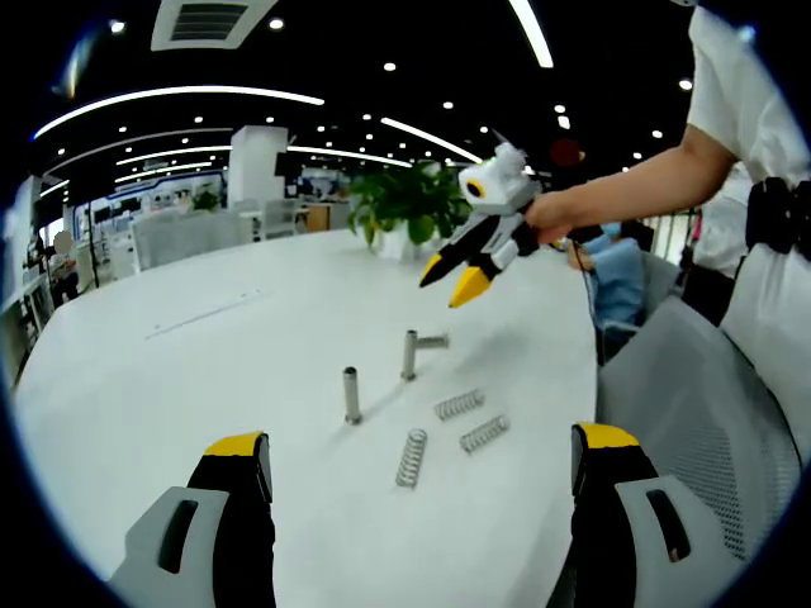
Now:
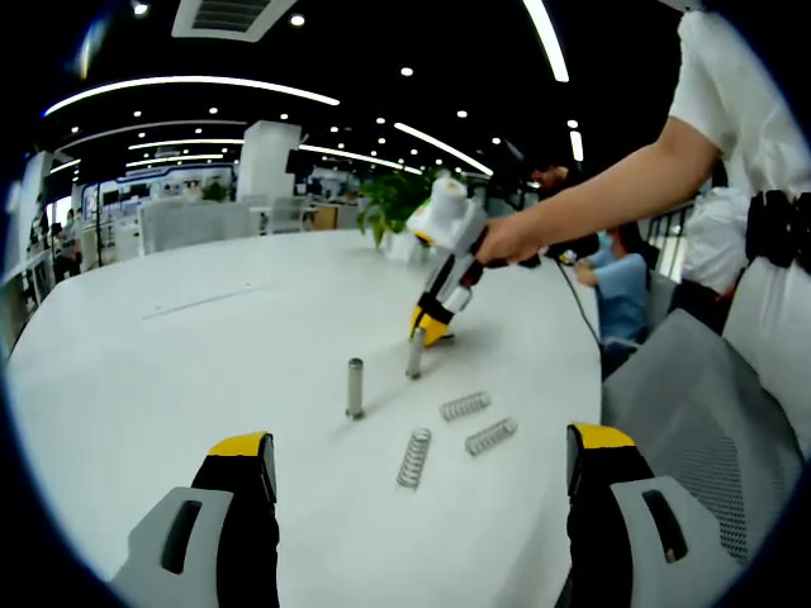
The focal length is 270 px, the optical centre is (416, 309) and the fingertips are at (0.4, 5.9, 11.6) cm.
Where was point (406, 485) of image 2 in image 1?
[404, 485]
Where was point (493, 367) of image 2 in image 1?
[488, 364]
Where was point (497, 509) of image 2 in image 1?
[493, 504]
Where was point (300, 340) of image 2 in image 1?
[297, 349]
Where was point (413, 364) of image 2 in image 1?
[408, 365]
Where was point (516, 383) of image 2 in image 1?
[511, 378]
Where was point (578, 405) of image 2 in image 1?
[574, 398]
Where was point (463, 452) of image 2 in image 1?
[458, 450]
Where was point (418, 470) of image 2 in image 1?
[416, 470]
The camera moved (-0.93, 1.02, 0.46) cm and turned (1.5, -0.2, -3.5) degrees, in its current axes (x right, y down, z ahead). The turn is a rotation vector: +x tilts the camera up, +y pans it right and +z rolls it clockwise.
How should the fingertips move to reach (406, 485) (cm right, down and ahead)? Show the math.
In image 1: (404, 485)
Lens distortion: too large to triangulate
Depth ≈ 16.1 cm
Right of the camera ≈ -0.7 cm
Down from the camera ≈ 12.5 cm
From the fingertips = (right, down, depth) - fingertips = (-0.7, 12.5, 16.1) - (0.4, 5.9, 11.6) = (-1.1, 6.6, 4.5) cm
Between the fingers? no
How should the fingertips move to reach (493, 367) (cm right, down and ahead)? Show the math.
In image 1: (488, 364)
Lens distortion: small
With the camera's turn undone = (488, 364) rotated by (-1.5, 0.2, 3.5) degrees = (486, 376)
Disparity in y = 376 - 367 = 9 px, too small to triangulate
Depth ≈ 32.6 cm
Right of the camera ≈ 9.7 cm
Down from the camera ≈ 7.4 cm
From the fingertips = (right, down, depth) - fingertips = (9.7, 7.4, 32.6) - (0.4, 5.9, 11.6) = (9.3, 1.5, 21.0) cm
Between the fingers? no
